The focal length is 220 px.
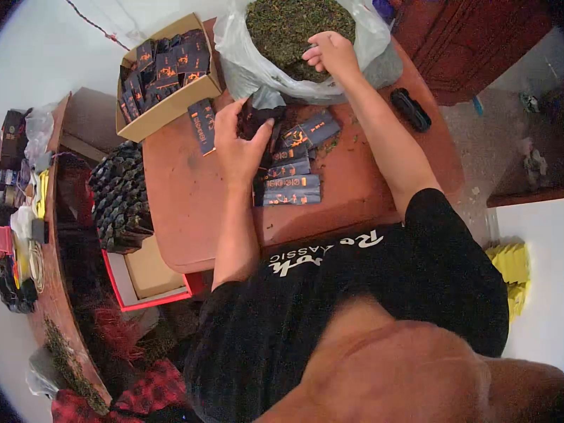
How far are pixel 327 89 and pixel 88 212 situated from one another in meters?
0.854

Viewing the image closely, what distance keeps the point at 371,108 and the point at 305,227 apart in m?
0.252

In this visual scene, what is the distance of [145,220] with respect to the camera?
0.535 meters

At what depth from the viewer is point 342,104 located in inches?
15.89

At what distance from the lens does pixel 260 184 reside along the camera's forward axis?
422mm

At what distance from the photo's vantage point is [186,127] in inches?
18.29

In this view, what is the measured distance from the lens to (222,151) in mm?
328

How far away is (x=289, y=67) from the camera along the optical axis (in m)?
0.357

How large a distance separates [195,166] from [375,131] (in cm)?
38.0

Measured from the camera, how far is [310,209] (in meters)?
0.418

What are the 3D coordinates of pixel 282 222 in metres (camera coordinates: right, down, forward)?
(0.001, 0.022, 0.425)

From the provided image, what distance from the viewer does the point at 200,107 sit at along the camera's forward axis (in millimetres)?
431

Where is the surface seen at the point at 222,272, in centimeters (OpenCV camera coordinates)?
(-11.0, 11.3, 38.0)

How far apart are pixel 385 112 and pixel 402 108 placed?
18.5 cm

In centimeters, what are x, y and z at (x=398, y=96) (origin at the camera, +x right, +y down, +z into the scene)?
(27.4, -27.2, 40.5)

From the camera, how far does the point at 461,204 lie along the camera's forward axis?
1195mm

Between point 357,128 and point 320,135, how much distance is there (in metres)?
0.088
